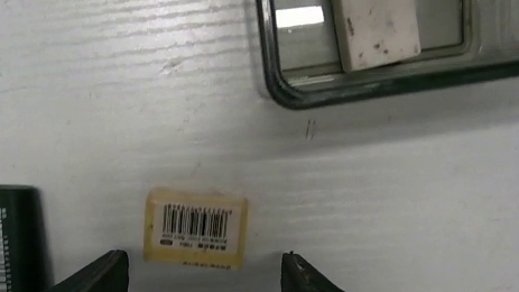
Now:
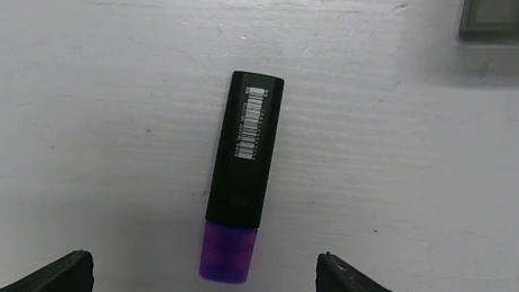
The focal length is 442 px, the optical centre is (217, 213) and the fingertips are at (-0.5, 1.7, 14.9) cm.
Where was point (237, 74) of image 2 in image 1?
out of view
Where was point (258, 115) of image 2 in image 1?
[1, 243]
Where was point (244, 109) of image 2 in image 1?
out of view
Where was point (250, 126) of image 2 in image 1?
out of view
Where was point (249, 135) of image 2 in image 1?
out of view
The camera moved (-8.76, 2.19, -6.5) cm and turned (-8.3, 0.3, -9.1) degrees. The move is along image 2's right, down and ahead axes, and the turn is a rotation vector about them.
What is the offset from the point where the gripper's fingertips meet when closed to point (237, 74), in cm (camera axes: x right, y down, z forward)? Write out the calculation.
Same point in image 1: out of view, so can't triangulate
Depth ≈ 19.8 cm
Right of the camera = (x - centre x) * depth / focal length = (237 - 217) * 19.8 / 442 = 0.9 cm
Down from the camera = (y - centre y) * depth / focal length = (74 - 213) * 19.8 / 442 = -6.2 cm
Offset = (right, down, depth) - fingertips = (0.9, -6.2, 19.8) - (-0.5, 1.7, 14.9) = (1.4, -7.9, 4.9) cm
Would closing now pinch that exact spot? no
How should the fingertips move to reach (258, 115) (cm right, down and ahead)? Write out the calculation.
Same point in image 1: (1, 243)
Lens distortion: small
Corrected for the turn = (1, 243) rotated by (8.3, -0.3, 9.1) degrees = (0, 144)
Disparity in x = 0 - 258 = -258 px
Pixels from centre = 0 - 217 = -217 px
Depth = (focal length * move right - pixels from centre * move ahead) / disparity = (442 * (-8.76) - (-217) * (-6.5)) / (-258) = (-3871.92 - 1410.5) / (-258) = -5282.42 / (-258) = 20.5 cm
Right of the camera = (x - centre x) * depth / focal length = (258 - 217) * 20.5 / 442 = 1.9 cm
Down from the camera = (y - centre y) * depth / focal length = (115 - 213) * 20.5 / 442 = -4.5 cm
Offset = (right, down, depth) - fingertips = (1.9, -4.5, 20.5) - (-0.5, 1.7, 14.9) = (2.4, -6.2, 5.6) cm
Would closing now pinch that exact spot? no
